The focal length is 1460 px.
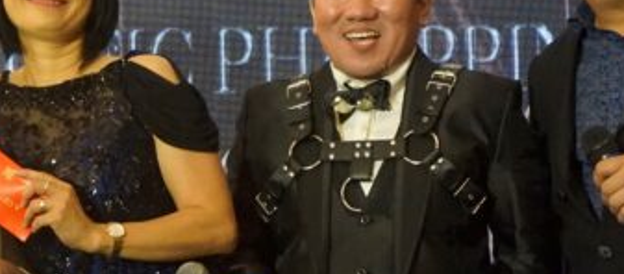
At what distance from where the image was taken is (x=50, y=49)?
254 centimetres

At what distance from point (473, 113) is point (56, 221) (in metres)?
0.76

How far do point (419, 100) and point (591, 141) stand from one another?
0.30m

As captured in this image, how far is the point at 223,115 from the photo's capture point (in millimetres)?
4700

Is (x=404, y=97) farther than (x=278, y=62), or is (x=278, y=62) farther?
(x=278, y=62)

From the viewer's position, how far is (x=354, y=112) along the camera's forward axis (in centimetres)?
263

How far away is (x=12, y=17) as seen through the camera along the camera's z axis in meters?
2.51

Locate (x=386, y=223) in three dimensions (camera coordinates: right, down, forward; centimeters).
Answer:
(13, 15, 253)

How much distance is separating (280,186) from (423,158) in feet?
0.85

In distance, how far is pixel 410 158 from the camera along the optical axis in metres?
2.54

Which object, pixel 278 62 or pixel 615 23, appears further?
pixel 278 62

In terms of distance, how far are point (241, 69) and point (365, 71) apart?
7.02ft

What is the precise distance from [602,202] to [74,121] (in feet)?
3.00

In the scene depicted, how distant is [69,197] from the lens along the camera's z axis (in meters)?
2.31

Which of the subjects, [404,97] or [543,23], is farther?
[543,23]

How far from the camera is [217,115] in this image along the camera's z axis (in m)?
4.70

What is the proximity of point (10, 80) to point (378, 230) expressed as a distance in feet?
2.32

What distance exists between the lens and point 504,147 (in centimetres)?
259

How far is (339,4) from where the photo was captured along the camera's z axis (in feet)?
8.50

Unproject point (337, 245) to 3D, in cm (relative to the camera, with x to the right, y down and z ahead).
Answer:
(4, 19, 256)

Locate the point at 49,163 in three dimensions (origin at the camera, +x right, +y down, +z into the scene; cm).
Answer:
(-45, 5, 246)
